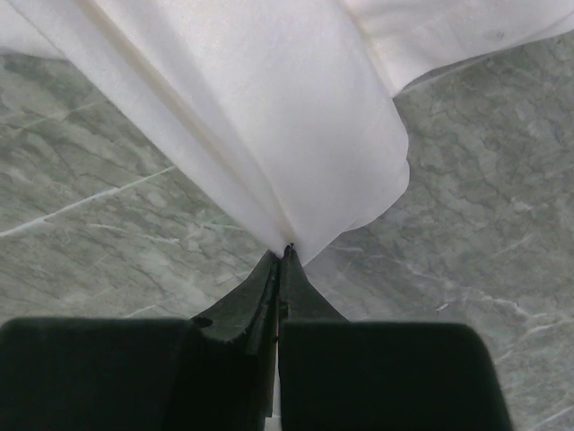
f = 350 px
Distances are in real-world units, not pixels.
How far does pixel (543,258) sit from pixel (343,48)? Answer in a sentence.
Pixel (343,48) and pixel (543,258) sit about 19.5 centimetres from each other.
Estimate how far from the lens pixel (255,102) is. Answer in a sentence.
Measured from the camera, pixel (255,102) is 15.8 centimetres away.
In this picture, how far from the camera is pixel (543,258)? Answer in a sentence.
In this image, the depth of pixel (543,258) is roughly 23.3 centimetres.
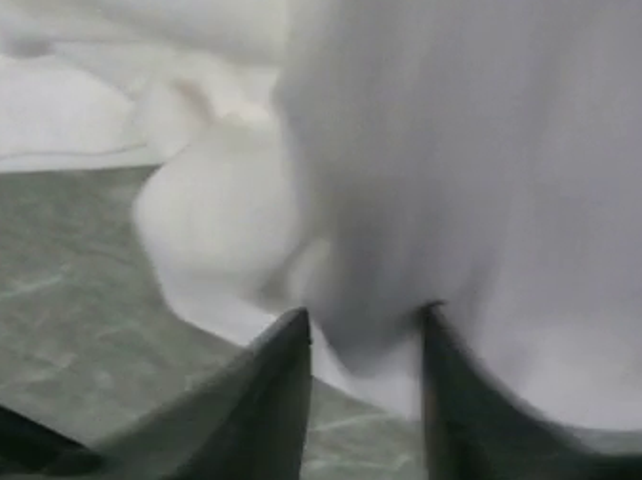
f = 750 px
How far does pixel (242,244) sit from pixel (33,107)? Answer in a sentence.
Pixel (33,107) and pixel (242,244) sit about 5.7 centimetres from each other.
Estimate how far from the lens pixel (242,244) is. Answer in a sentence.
Measured from the camera, pixel (242,244) is 16.6 centimetres away.
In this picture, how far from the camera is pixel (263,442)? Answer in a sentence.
In this image, the depth of pixel (263,442) is roughly 9.4 centimetres.
